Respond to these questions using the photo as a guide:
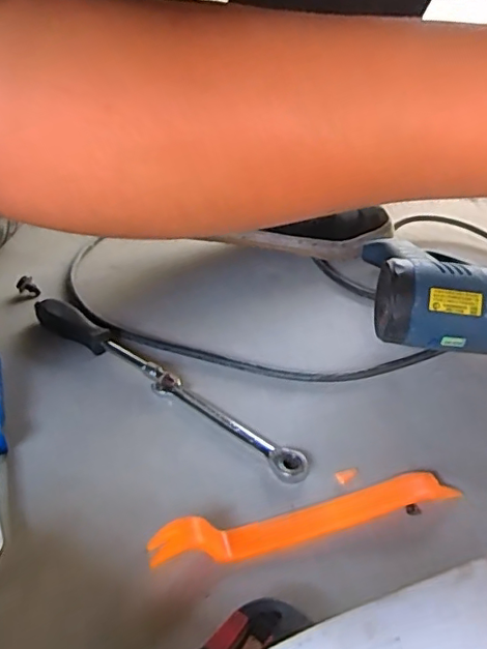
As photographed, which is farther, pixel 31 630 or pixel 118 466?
pixel 118 466

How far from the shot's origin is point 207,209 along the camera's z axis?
0.648 feet

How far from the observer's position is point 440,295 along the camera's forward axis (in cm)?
44.7

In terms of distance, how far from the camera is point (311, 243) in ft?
2.02

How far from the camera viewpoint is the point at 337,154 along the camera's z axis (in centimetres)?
17.5

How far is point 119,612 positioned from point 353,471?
0.17 metres

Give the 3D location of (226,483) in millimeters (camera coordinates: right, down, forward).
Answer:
(-10, 103, 389)

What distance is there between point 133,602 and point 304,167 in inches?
10.20

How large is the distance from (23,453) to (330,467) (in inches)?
8.32

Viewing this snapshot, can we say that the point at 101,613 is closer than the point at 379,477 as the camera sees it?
Yes

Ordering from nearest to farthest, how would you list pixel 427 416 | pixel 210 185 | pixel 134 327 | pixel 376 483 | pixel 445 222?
pixel 210 185 < pixel 376 483 < pixel 427 416 < pixel 134 327 < pixel 445 222

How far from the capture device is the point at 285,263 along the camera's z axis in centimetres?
62.2

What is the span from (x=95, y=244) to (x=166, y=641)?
0.45 meters

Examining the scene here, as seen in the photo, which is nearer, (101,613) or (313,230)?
(101,613)

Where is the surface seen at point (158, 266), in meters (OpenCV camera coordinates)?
(-0.093, -0.068, 0.638)

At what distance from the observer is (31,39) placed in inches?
7.10

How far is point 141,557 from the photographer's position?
346 mm

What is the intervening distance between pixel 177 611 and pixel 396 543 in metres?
0.13

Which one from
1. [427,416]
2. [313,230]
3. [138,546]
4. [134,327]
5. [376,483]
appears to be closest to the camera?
[138,546]

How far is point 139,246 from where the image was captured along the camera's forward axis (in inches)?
25.52

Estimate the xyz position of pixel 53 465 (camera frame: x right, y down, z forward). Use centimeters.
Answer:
(-12.8, 9.3, 40.1)

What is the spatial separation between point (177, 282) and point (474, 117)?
47.9 centimetres

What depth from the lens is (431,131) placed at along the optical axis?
0.16 metres
